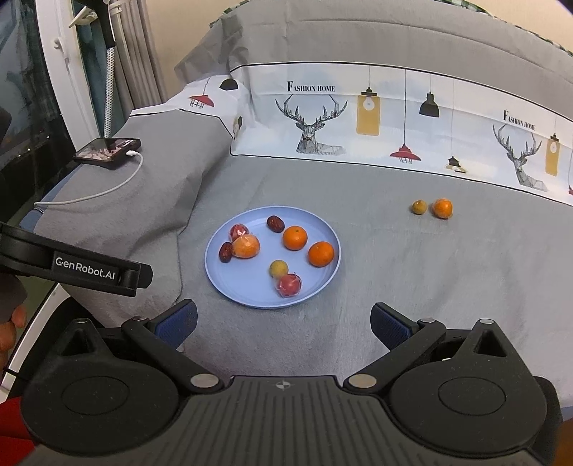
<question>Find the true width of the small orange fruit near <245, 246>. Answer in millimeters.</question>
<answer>Best guess: 40 mm.</answer>
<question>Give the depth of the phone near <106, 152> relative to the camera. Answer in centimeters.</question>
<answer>The depth is 36.9 cm.</answer>
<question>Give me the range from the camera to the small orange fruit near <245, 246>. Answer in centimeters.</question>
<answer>About 38.8 cm from the camera.</answer>
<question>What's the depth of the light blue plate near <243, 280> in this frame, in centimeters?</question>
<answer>The camera is 37.4 cm from the light blue plate near <243, 280>.</answer>
